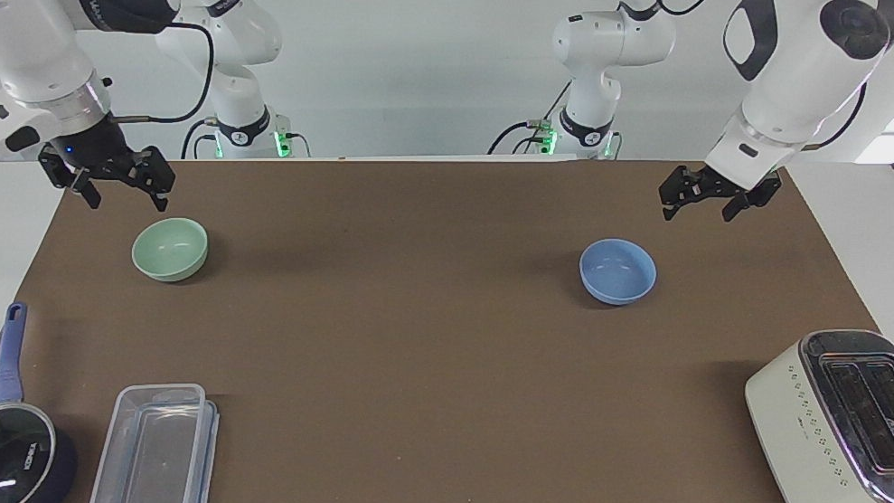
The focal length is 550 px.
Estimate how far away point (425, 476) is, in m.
0.853
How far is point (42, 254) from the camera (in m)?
1.075
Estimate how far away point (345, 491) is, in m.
0.838
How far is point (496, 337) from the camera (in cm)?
99.5
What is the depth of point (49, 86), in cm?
55.0
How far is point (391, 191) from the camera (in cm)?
120.0
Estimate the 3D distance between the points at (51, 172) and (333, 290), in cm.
48.9
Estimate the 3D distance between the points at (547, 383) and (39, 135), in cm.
79.1
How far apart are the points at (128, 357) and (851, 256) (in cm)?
139.7
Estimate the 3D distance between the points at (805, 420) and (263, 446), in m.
0.797
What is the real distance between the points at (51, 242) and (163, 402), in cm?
45.6
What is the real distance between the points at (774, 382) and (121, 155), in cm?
97.4
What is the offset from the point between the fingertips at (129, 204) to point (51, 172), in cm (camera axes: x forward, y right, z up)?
-6.8, -6.3, 3.3
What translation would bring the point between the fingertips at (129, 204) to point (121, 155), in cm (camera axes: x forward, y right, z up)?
-9.6, 4.0, 4.9
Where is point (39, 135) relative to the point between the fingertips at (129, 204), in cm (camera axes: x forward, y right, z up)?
-18.3, 0.0, 5.2
